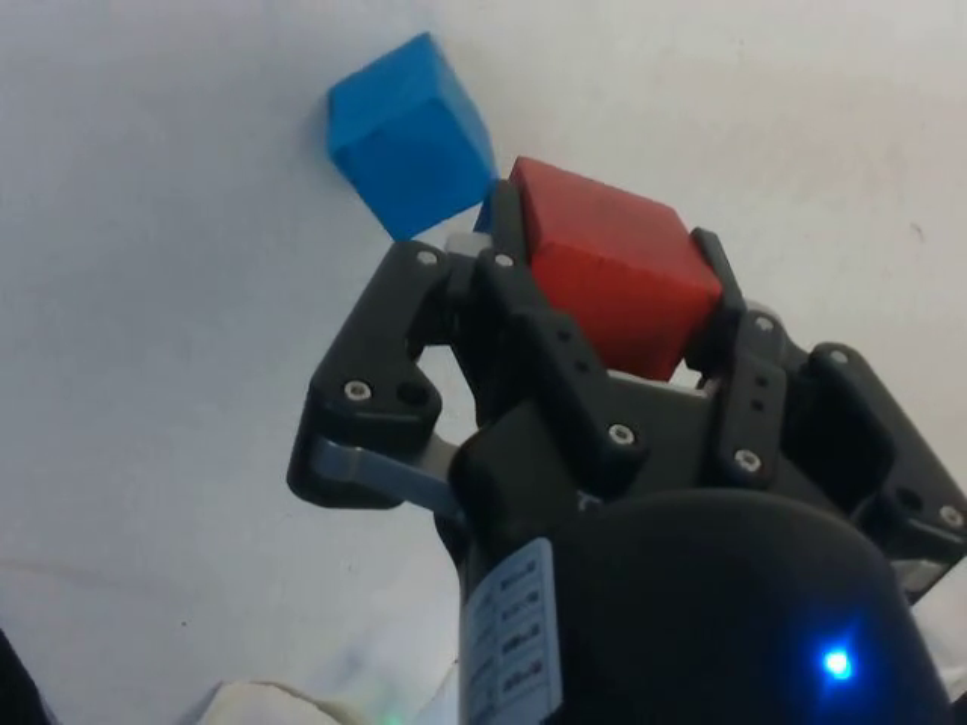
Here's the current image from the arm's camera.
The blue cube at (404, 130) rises 5.2 cm from the table.
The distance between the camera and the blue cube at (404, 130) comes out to 33.6 cm.
